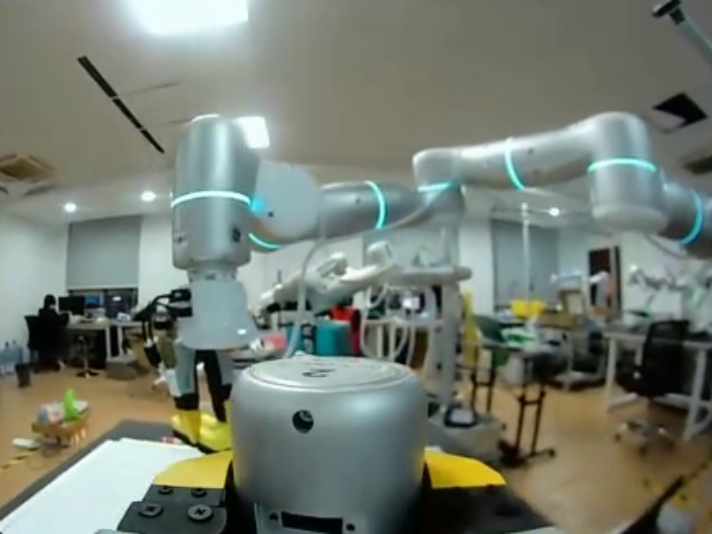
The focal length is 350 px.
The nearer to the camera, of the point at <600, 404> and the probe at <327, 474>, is the probe at <327, 474>.
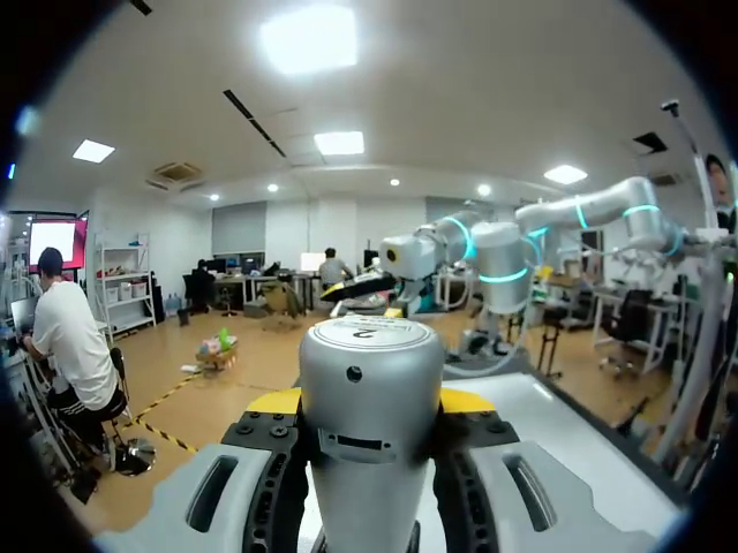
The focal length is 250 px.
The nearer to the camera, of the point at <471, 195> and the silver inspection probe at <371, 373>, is the silver inspection probe at <371, 373>.
